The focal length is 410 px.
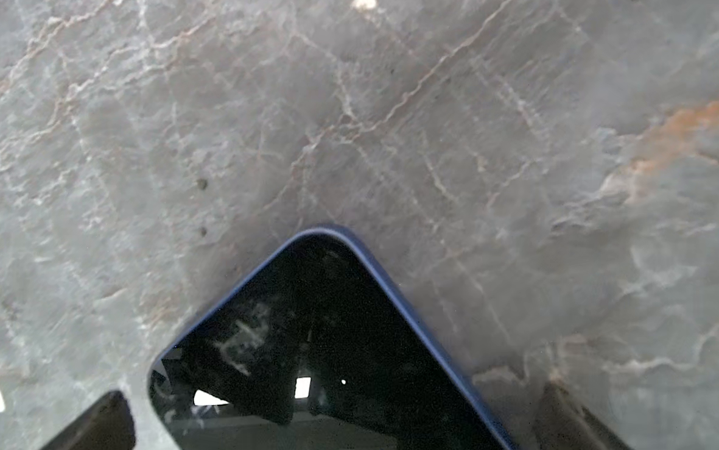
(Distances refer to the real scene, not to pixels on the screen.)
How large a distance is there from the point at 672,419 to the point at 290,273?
0.297 ft

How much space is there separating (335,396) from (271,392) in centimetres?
1.6

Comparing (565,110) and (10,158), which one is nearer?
(565,110)

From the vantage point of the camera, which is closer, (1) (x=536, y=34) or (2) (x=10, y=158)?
(1) (x=536, y=34)

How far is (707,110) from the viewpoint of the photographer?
0.296ft

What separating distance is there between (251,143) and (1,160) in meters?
0.083

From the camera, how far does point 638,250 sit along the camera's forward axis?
0.097m

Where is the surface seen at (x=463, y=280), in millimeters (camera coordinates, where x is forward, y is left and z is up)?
(103, -25, -12)

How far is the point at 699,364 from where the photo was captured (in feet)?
0.324

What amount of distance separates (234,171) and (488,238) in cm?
6.6

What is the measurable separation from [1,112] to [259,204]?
0.088 metres

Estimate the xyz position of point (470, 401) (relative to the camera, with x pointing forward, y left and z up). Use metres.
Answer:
(0.102, -0.025, -0.037)

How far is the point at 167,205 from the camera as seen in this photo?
113 millimetres

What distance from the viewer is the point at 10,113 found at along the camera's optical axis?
11.6 centimetres

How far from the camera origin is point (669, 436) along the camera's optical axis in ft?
0.335

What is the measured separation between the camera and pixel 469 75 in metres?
0.096

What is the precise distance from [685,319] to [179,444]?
0.126 metres

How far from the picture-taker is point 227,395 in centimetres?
10.9

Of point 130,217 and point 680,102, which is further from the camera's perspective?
point 130,217

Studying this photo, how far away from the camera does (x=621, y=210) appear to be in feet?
0.314

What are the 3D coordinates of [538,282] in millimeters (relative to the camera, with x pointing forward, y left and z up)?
(101, -41, -12)
